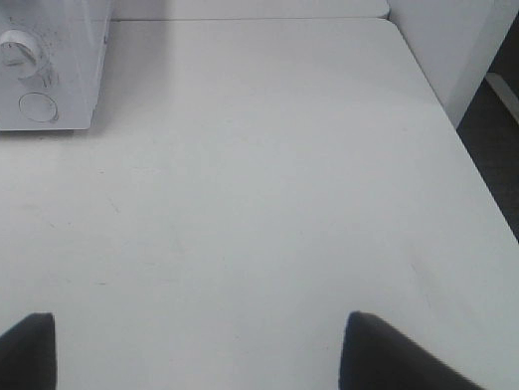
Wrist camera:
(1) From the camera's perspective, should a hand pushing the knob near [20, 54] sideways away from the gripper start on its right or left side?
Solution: right
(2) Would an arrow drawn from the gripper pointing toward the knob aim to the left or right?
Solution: left
